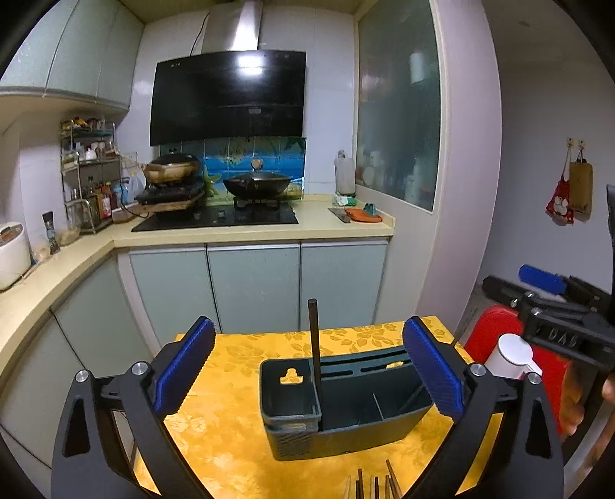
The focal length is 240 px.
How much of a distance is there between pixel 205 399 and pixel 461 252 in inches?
35.05

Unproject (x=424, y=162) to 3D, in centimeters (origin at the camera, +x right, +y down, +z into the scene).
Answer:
(40.8, -32.2, 70.8)

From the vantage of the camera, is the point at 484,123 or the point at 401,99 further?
the point at 401,99

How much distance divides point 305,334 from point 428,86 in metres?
0.874

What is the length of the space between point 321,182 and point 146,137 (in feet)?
3.726

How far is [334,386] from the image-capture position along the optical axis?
0.231m

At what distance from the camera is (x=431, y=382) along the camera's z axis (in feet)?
0.251

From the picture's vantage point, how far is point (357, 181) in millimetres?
1327

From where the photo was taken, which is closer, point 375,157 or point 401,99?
point 401,99

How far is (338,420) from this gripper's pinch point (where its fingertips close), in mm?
246

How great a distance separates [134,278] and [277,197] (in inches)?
30.24

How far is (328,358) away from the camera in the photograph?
0.833ft

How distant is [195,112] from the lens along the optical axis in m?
0.967

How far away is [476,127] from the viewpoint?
55.7 centimetres

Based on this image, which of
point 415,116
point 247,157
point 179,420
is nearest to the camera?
point 179,420

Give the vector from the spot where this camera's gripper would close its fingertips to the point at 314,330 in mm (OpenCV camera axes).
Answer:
(7, 30, 66)

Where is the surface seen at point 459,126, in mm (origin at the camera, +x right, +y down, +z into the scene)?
(477, -403, 550)

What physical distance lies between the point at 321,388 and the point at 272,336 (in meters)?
0.290

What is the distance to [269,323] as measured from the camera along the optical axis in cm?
103.4

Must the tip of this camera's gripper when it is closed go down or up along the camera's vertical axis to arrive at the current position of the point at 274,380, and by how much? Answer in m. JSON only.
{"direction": "down", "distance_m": 0.116}

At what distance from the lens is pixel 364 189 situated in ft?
4.032

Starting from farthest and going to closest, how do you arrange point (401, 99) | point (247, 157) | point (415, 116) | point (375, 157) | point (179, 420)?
point (247, 157), point (375, 157), point (401, 99), point (415, 116), point (179, 420)

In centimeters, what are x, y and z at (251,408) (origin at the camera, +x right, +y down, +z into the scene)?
(-9.3, 25.8, 33.1)

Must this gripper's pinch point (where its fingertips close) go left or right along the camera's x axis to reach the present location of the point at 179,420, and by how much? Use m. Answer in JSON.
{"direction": "left", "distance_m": 0.212}

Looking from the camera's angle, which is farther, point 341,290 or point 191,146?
point 191,146

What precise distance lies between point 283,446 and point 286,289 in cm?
76.9

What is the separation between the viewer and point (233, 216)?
0.998 meters
